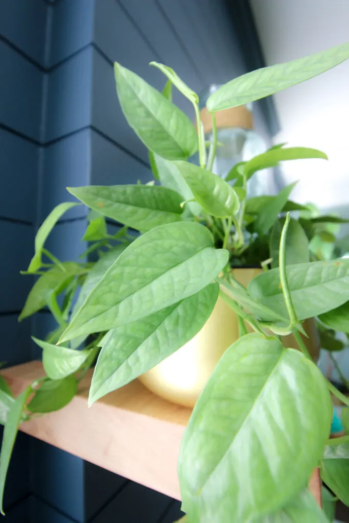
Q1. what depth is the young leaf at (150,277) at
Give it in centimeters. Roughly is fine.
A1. approx. 20 centimeters

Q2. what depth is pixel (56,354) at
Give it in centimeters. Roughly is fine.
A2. approx. 30 centimeters

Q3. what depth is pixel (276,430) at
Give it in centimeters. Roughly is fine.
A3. approx. 16 centimeters

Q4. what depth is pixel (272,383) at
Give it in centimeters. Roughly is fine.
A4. approx. 17 centimeters

